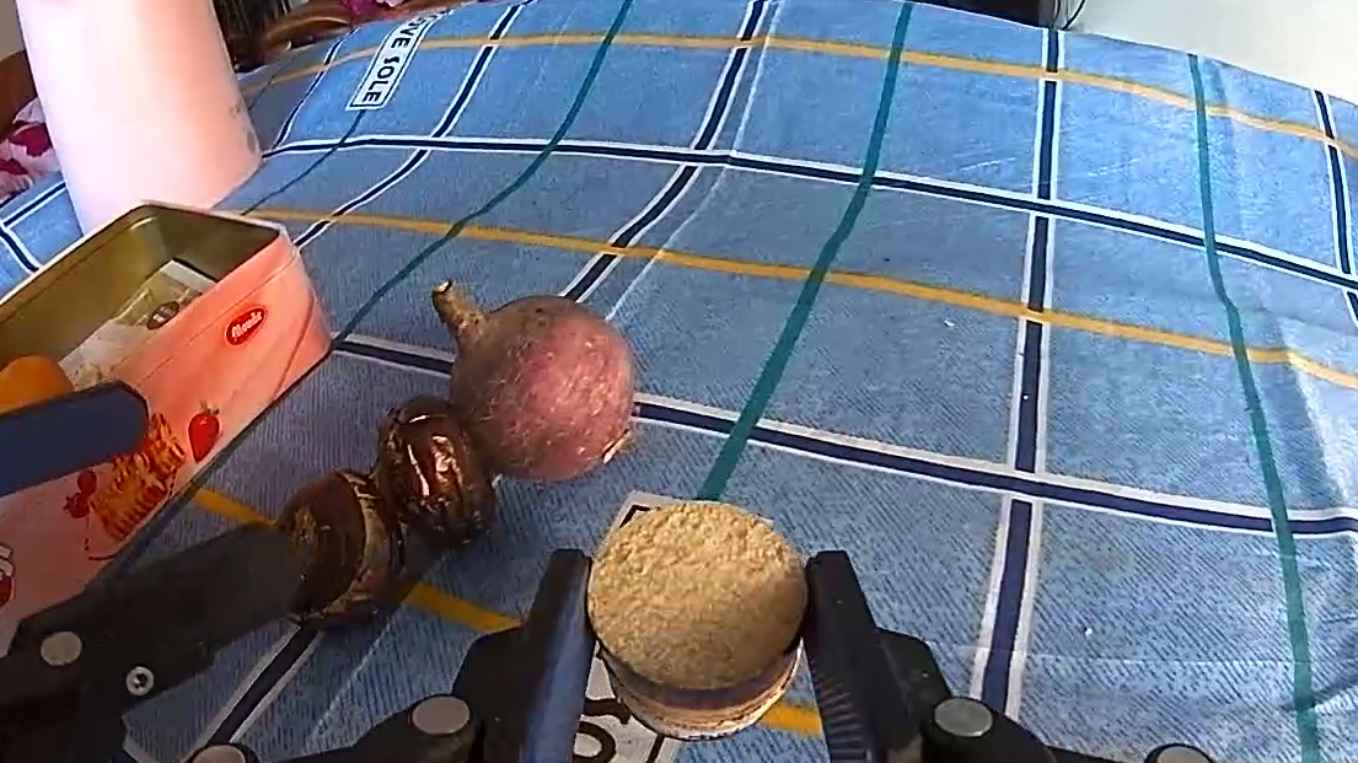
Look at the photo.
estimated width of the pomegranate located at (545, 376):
0.045 metres
